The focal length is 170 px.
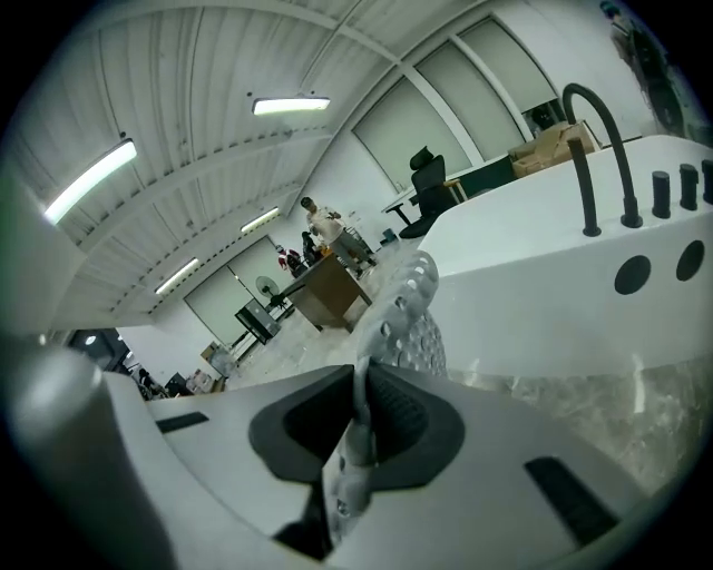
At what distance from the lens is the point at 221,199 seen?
2.489 metres

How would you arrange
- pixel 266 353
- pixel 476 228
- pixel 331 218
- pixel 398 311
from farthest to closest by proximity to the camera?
pixel 266 353 → pixel 331 218 → pixel 476 228 → pixel 398 311

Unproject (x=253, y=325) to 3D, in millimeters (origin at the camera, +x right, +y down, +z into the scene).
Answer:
(-2585, 1012, 3631)

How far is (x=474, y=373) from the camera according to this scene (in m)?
0.632

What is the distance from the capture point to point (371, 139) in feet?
9.064

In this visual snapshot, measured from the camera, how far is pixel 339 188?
3.845 meters

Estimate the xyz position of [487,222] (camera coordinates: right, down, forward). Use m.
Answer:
(0.459, -0.224, 0.504)

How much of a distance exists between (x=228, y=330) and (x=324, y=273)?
4809 mm

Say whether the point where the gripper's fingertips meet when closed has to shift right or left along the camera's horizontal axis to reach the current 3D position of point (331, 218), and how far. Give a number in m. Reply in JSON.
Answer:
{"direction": "left", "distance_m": 0.479}

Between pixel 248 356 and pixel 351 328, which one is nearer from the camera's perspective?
pixel 351 328

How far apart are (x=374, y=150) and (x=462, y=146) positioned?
168.8 cm

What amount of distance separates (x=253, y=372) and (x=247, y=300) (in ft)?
9.669

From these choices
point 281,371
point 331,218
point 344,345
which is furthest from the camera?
point 331,218

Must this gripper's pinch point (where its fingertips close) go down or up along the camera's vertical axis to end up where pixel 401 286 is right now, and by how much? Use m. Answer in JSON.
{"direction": "up", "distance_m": 0.051}

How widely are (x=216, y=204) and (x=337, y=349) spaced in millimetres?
3452

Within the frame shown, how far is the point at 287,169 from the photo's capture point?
3.346 meters

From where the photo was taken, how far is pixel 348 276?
1.795m

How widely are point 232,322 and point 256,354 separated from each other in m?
1.789

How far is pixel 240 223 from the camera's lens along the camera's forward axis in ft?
12.565

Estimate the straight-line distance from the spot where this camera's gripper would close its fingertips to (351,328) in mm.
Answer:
1658

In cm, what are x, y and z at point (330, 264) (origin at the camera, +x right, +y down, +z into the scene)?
(-30.1, -19.9, 168.2)

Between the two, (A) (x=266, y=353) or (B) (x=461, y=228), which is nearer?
(B) (x=461, y=228)

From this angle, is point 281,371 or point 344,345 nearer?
point 344,345

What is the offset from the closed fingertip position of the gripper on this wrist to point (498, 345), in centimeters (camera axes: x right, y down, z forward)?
(47.1, 15.4, 34.7)

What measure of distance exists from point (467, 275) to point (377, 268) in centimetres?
255.3

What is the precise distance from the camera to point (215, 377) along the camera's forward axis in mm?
3489

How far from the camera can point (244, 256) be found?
190.90 inches
